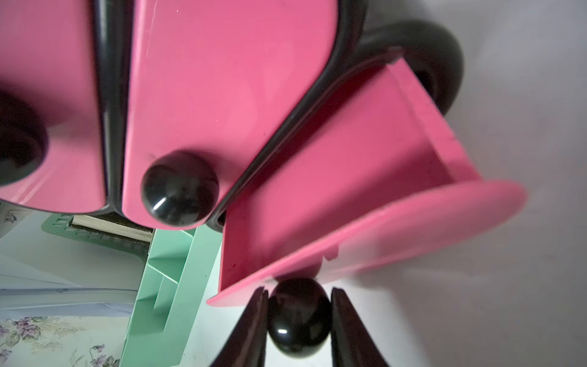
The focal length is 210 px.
Along the direction of approach, how far does the green file organizer near (164, 334) lie ahead of the tips? A rough figure will do. Reply in plain English. 13 centimetres from the fingertips.
how far left-right is the green file organizer near (164, 334) relative to the hand
A rough figure will do. Reply in plain English. About 22 centimetres left, I think.
